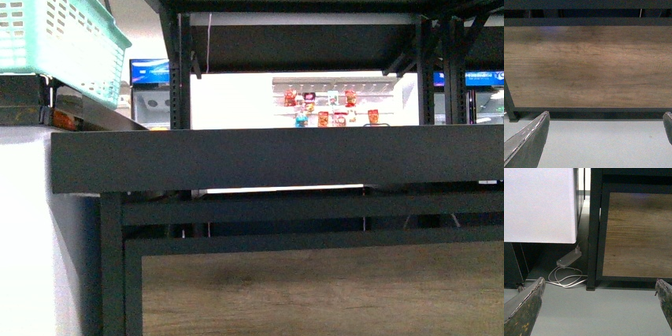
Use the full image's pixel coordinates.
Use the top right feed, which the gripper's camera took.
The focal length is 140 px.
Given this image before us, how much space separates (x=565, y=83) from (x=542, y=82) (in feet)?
0.335

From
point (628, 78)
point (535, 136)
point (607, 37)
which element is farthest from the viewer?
point (628, 78)

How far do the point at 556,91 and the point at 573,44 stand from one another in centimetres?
23.9

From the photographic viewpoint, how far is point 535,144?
3.19 inches

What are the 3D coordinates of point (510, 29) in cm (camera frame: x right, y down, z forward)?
(-28.1, -19.7, 51.7)

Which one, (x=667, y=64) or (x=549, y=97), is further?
(x=549, y=97)

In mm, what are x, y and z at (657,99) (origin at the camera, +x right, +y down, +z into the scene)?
(334, 76, 650)

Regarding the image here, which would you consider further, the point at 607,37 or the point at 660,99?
the point at 660,99

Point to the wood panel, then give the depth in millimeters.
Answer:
(597, 66), 573 millimeters

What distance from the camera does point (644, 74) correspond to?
582mm

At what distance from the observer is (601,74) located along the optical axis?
0.593m

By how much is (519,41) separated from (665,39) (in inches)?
21.49

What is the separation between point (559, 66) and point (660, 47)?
1.327 feet

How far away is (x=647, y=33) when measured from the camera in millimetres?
496

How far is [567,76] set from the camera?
1.987ft

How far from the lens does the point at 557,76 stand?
0.608 m

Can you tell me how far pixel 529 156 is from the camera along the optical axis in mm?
77

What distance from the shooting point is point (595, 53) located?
544mm
